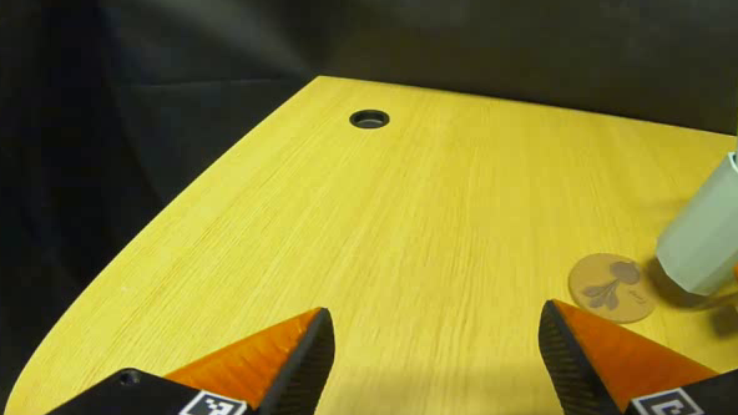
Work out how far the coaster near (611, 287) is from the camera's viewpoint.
287 mm
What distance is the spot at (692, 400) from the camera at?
61 mm
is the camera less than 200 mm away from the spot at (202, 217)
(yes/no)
no
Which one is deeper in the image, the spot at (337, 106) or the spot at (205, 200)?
the spot at (337, 106)
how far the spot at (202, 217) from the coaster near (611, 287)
367 mm
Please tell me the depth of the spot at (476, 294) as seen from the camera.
294 mm
